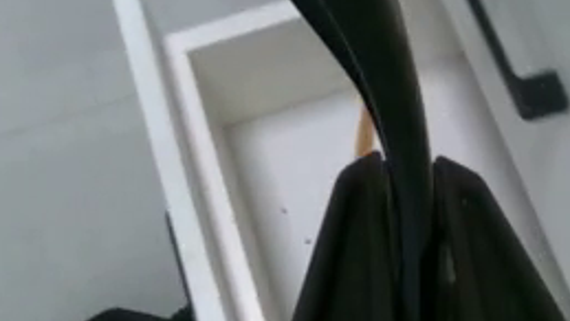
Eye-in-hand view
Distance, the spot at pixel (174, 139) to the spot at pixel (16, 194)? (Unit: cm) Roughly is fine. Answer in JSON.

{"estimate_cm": 65}

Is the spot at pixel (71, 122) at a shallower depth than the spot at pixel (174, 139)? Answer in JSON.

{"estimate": false}

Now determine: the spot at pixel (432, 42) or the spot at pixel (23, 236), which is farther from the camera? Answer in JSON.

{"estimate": "spot at pixel (23, 236)"}

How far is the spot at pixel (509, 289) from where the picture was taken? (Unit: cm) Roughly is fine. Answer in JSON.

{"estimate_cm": 9}

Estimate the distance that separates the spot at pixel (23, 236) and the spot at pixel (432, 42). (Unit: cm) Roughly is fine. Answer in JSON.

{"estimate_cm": 66}

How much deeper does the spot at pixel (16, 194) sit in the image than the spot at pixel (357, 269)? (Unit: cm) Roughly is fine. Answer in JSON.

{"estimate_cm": 95}

